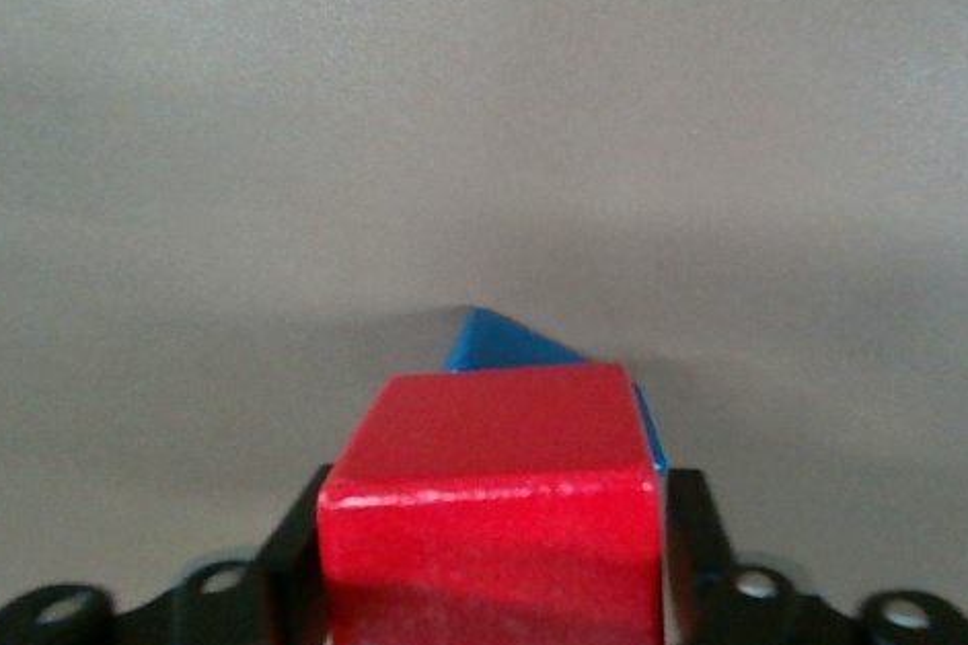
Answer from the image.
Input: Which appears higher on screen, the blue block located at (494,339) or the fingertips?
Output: the blue block located at (494,339)
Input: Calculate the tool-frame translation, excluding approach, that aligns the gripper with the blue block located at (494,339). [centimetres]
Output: 0.8 cm left, then 2.4 cm up
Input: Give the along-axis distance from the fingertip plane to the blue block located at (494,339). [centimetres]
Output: 4.2 cm
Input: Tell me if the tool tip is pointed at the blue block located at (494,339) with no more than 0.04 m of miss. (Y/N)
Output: Y
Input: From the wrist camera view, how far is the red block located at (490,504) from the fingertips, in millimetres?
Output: 45 mm
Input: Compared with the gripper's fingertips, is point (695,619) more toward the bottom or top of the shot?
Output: bottom
